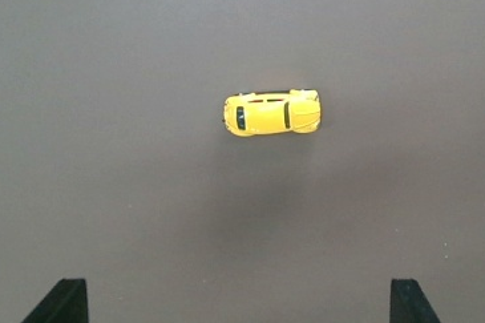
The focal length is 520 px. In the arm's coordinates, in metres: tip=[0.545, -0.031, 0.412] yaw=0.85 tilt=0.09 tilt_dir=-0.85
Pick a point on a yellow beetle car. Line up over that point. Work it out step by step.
Yellow beetle car: at (259, 112)
Going straight down, the gripper lands at: (269, 84)
Gap right in the picture ≈ -0.009 m
Gap up in the picture ≈ -0.024 m
Picture right, in the arm's axes = (cos(yaw), sin(yaw)) = (cos(0.85), sin(0.85)) = (0.660, 0.751)
Picture up, in the arm's axes = (-sin(yaw), cos(yaw)) = (-0.751, 0.660)
Move = gap right · picture right + gap up · picture up = -0.009 · (0.660, 0.751) + (-0.024) · (-0.751, 0.660) = (0.012, -0.023) m
New position = tip + move = (0.545, -0.031) + (0.012, -0.023) = (0.557, -0.054) m
Length of the move = √(0.012² + (-0.023)²) = 0.026 m
Lined up to begin with (within 0.02 m)? 0.026 ≥ 0.02, so no
